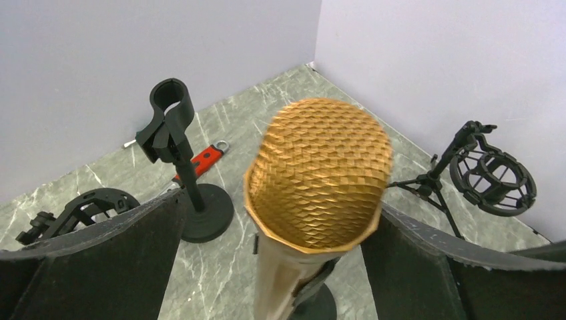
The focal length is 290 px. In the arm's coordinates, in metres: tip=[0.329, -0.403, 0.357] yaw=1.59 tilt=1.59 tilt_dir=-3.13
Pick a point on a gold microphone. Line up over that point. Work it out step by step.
Gold microphone: at (317, 176)
Going straight down, the gripper lands at: (270, 195)
Error right in the picture ≈ 0.015 m
Error up in the picture ≈ -0.023 m (measured in the arm's xy plane; from this camera angle, the point appears above the landing spot)
Picture right, in the arm's axes = (cos(yaw), sin(yaw)) = (cos(1.59), sin(1.59)) = (-0.019, 1.000)
Picture up, in the arm's axes = (-sin(yaw), cos(yaw)) = (-1.000, -0.019)
Move = error right × picture right + error up × picture up = 0.015 × (-0.019, 1.000) + (-0.023) × (-1.000, -0.019) = (0.023, 0.015) m
Target = tip + move = (0.329, -0.403) + (0.023, 0.015) = (0.352, -0.388) m
Distance to move = √(0.023² + 0.015²) = 0.027 m
Lined up before moving (within 0.02 m)? 0.027 ≥ 0.02, so no
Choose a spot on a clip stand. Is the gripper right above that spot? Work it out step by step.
Clip stand: at (161, 139)
Going straight down, the gripper lands at: (270, 195)
Error right in the picture ≈ -0.117 m
Error up in the picture ≈ 0.132 m
Picture right, in the arm's axes = (cos(yaw), sin(yaw)) = (cos(1.59), sin(1.59)) = (-0.019, 1.000)
Picture up, in the arm's axes = (-sin(yaw), cos(yaw)) = (-1.000, -0.019)
Move = error right × picture right + error up × picture up = -0.117 × (-0.019, 1.000) + 0.132 × (-1.000, -0.019) = (-0.130, -0.120) m
Target = tip + move = (0.329, -0.403) + (-0.130, -0.120) = (0.199, -0.523) m
Distance to move = √((-0.130)² + (-0.120)²) = 0.177 m
Lined up (within 0.02 m)? 0.177 ≥ 0.02, so no
